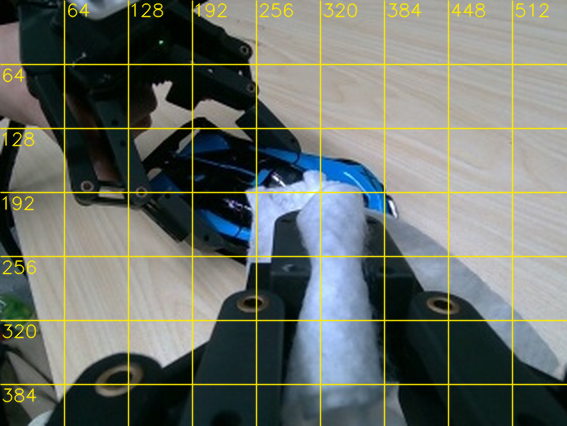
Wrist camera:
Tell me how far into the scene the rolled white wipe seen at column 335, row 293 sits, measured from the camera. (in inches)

3.0 inches.

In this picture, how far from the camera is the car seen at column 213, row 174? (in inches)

8.3 inches.

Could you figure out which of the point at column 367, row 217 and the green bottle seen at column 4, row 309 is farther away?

The green bottle seen at column 4, row 309.

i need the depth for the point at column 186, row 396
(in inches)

2.5 inches.

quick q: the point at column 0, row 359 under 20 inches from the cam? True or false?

True.

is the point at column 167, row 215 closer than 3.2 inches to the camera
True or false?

False.

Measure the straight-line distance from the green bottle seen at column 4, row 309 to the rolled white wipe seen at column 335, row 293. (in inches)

46.4 inches.

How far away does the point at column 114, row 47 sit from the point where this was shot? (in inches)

6.8 inches.

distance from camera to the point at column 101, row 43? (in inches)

6.7 inches.

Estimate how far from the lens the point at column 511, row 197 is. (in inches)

7.1 inches.

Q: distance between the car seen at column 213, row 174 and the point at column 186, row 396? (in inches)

6.2 inches.

